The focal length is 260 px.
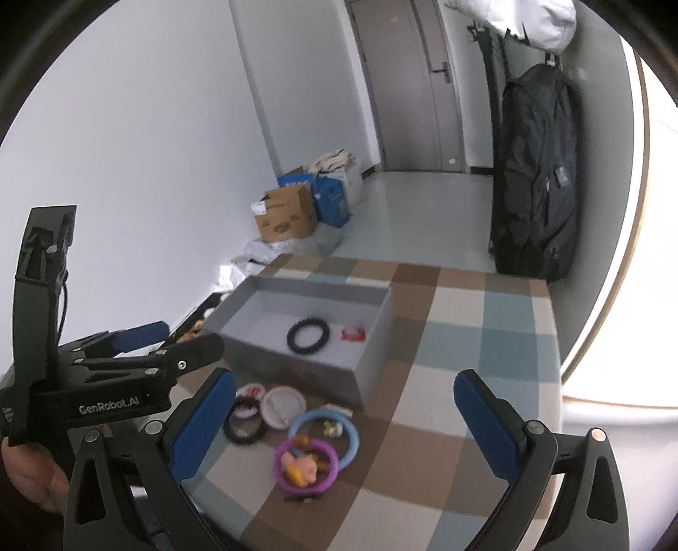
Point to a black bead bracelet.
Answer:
(245, 428)

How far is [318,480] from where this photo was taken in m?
0.163

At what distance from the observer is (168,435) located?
0.184ft

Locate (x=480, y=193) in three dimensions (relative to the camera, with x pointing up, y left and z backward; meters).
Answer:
(0.745, -0.991, -1.639)

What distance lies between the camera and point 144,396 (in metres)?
0.080

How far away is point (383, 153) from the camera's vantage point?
2321mm

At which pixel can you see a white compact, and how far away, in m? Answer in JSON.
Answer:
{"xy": [282, 402], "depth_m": 0.208}

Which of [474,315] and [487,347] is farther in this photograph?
[474,315]

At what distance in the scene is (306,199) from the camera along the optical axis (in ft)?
3.862

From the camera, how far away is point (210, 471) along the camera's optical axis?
17.6cm

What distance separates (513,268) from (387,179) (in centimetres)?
203.6

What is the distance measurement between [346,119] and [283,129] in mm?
834

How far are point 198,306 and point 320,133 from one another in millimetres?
1419

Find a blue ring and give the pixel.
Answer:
(326, 432)

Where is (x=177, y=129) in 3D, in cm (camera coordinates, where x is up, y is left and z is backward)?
(69.8, 70.8, -76.6)

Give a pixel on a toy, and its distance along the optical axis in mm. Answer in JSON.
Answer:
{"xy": [305, 462], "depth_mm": 161}

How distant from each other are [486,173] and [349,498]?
2530mm

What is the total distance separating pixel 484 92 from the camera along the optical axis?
1.461 metres

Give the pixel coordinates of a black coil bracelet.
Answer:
(308, 335)

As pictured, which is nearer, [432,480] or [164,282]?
[432,480]

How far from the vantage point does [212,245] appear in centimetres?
108.2

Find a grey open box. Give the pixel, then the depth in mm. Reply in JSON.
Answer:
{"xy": [297, 365], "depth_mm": 201}

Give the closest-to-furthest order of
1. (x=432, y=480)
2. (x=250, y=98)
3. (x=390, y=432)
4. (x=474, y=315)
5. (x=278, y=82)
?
1. (x=432, y=480)
2. (x=390, y=432)
3. (x=474, y=315)
4. (x=250, y=98)
5. (x=278, y=82)
